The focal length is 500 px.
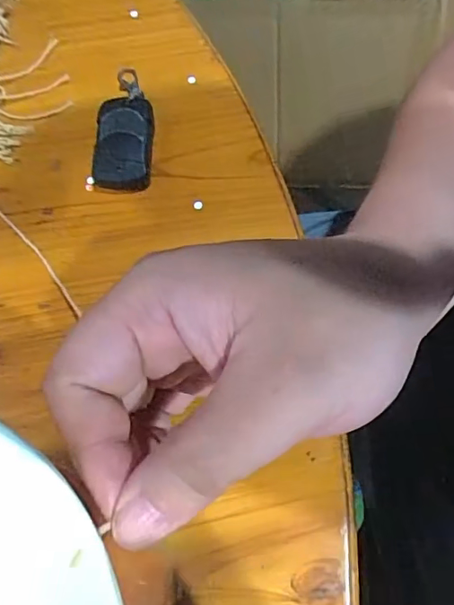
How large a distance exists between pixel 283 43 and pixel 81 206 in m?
0.33

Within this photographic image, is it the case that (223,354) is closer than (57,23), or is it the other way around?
(223,354)

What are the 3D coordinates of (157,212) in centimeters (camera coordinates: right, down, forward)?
(-4.2, -5.5, 31.8)

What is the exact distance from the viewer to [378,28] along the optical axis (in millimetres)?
496

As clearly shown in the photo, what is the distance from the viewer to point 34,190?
333mm

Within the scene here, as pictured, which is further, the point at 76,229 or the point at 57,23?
the point at 57,23

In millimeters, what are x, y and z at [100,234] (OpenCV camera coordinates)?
(-76, -41, 318)

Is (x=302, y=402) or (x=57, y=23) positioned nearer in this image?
(x=302, y=402)

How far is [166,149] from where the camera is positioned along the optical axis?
1.092 feet

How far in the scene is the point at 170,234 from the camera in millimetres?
313

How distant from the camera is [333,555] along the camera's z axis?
0.23m

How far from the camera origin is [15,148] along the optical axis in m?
0.34

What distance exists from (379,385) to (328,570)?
0.438 ft

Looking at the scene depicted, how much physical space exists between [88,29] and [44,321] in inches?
8.59

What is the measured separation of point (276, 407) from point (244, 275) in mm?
43

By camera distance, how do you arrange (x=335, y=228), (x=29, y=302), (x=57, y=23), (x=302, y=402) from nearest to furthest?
(x=302, y=402), (x=29, y=302), (x=57, y=23), (x=335, y=228)

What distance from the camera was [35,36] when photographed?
0.38 meters

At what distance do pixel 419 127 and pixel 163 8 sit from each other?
0.21 m

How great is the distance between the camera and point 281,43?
0.53 metres

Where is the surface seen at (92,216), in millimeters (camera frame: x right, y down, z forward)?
(-81, -52, 323)

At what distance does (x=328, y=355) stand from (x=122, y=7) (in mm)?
344

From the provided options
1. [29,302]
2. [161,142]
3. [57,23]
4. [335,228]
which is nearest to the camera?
[29,302]

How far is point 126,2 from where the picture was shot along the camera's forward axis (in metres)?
0.38
